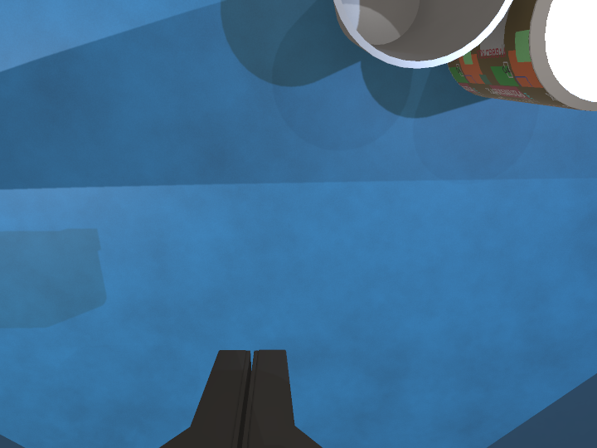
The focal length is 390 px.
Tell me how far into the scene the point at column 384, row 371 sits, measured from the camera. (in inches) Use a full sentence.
From where the picture was taken, the point at column 384, row 371 is about 14.4 inches away.

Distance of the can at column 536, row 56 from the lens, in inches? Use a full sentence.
The camera is separated from the can at column 536, row 56 by 6.7 inches.

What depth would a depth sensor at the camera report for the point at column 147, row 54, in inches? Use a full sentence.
Judging by eye, the point at column 147, row 54 is 10.5 inches from the camera.

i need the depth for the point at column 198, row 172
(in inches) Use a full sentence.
The image puts the point at column 198, row 172 at a depth of 11.7 inches.

